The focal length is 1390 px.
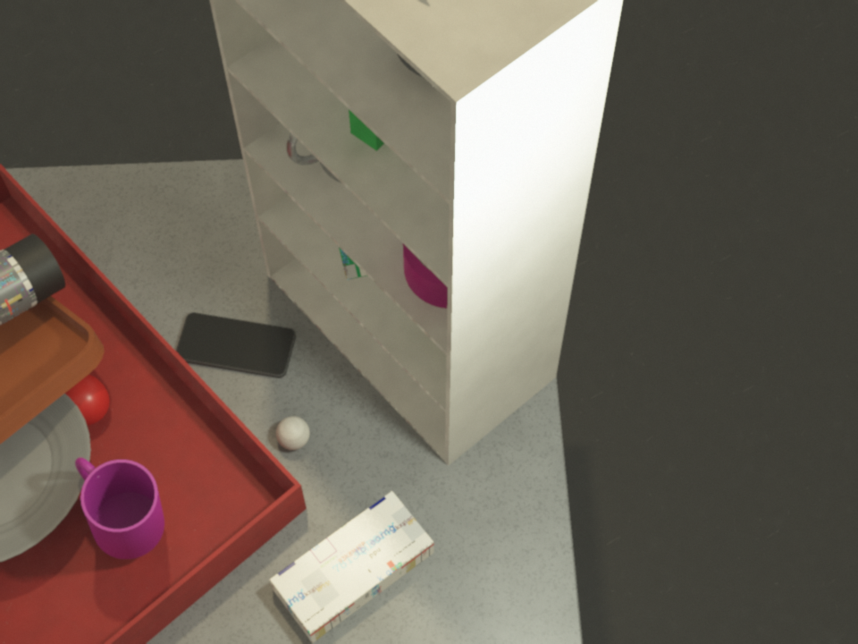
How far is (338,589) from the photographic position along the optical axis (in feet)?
5.077

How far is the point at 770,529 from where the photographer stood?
249.3 cm

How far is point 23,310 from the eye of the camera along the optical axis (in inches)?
65.76

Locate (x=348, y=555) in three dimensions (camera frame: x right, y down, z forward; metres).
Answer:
(-0.091, 0.262, 1.566)

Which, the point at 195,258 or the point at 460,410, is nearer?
the point at 460,410

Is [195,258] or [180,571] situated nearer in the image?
[180,571]

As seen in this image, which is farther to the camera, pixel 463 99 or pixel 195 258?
pixel 195 258

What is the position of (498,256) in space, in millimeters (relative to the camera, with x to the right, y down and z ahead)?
(65, -61, 1303)

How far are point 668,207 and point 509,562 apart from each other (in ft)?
4.498

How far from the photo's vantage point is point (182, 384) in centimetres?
170.7

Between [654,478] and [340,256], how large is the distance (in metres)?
1.110

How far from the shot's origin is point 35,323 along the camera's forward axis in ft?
5.612

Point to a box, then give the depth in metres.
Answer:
(352, 566), 1.560 metres

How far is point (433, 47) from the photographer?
3.473 ft

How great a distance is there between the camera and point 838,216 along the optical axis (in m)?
2.803

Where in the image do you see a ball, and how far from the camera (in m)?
(292,433), 1.637 m

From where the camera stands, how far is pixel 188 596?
155.1cm

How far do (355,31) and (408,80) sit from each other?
0.237 feet

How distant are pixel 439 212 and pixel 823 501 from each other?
4.764 ft
